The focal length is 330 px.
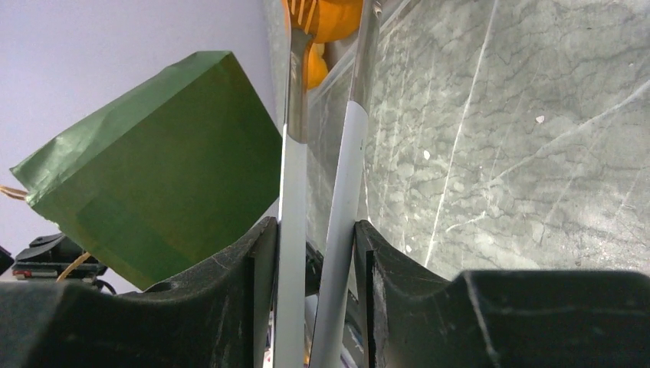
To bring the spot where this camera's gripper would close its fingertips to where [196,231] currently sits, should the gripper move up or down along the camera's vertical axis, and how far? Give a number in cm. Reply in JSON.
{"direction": "down", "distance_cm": 4.0}

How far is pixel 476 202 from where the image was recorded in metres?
0.209

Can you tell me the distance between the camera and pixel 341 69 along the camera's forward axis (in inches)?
15.05

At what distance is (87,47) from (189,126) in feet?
1.713

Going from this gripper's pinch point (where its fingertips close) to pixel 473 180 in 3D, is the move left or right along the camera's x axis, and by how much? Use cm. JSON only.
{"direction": "right", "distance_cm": 9.5}

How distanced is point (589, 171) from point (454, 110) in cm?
9.0

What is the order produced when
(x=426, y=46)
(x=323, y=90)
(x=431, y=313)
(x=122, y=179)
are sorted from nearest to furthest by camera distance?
(x=431, y=313)
(x=426, y=46)
(x=122, y=179)
(x=323, y=90)

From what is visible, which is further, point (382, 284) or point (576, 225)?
point (576, 225)

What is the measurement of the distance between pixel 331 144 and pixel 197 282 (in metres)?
0.394

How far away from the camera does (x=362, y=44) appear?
17.4cm

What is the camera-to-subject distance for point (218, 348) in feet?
0.219

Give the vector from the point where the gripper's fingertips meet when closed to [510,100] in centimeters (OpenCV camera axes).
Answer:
(9.9, -6.2, 2.3)

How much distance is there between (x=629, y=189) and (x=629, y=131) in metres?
0.022

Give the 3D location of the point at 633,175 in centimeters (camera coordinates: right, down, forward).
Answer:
(11.5, -0.3, 12.5)

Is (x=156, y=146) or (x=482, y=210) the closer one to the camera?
(x=482, y=210)

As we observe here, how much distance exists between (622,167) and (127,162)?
0.406m

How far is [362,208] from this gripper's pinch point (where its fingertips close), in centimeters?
24.6

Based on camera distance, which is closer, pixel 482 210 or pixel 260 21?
pixel 482 210

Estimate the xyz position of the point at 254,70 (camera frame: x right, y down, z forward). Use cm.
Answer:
(-18.6, -27.4, 81.0)

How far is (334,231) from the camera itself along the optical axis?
0.454ft

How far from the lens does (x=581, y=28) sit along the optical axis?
134 mm

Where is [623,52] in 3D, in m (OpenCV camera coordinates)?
(0.109, -0.048, 0.122)

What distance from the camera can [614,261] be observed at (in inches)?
5.38

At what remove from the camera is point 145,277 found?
0.384 metres

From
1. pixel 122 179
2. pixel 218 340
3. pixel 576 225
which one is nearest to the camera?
pixel 218 340

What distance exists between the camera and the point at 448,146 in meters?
0.226

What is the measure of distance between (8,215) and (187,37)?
540 millimetres
